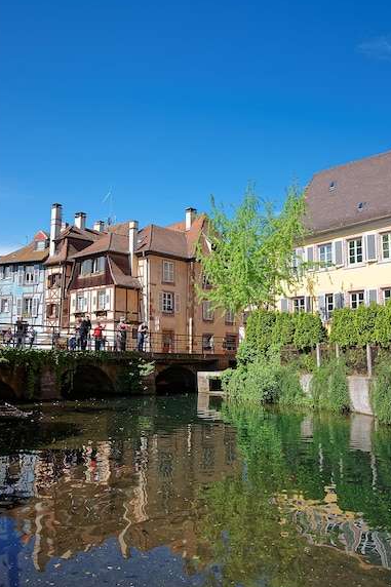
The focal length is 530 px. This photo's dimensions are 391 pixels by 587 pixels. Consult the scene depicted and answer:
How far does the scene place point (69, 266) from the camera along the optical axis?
46.0m

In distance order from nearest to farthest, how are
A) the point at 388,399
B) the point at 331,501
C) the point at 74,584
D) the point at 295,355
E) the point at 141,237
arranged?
1. the point at 74,584
2. the point at 331,501
3. the point at 388,399
4. the point at 295,355
5. the point at 141,237

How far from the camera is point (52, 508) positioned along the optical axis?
301 inches

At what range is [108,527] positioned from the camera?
22.6 feet

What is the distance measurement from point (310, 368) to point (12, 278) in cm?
3405

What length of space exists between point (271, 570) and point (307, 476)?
4.55 meters

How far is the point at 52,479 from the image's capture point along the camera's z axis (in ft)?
30.9

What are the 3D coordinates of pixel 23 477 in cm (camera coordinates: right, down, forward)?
(-315, 336, 960)

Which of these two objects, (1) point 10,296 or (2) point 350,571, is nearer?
(2) point 350,571

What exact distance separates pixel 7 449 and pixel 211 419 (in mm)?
8705

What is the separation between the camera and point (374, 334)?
21.9m

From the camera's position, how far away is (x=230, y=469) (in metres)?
10.6

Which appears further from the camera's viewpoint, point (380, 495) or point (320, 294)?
point (320, 294)

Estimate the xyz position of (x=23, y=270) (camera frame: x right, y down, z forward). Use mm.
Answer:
(-16079, -2155, 49096)

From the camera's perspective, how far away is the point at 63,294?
148ft

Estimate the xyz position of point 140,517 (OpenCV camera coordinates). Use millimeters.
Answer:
(-772, 3124, 7325)

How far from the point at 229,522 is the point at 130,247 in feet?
120

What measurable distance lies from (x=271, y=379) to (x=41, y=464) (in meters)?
16.4

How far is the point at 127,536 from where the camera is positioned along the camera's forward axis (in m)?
6.61

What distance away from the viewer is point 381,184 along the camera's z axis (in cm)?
2977

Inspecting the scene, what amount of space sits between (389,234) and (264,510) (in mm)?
22146

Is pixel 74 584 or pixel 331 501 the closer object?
pixel 74 584

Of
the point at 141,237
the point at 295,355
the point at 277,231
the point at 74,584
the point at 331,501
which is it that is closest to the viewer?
the point at 74,584
